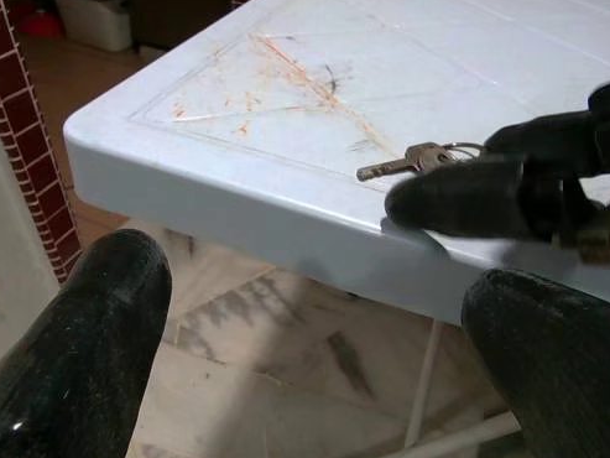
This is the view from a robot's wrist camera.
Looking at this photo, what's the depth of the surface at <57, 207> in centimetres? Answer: Approximately 75.4 cm
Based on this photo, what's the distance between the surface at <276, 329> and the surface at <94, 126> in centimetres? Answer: Approximately 79.9 cm
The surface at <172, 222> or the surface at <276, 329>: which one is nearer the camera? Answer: The surface at <172, 222>
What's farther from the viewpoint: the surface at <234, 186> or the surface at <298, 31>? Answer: The surface at <298, 31>
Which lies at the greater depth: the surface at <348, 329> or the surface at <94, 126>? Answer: The surface at <348, 329>
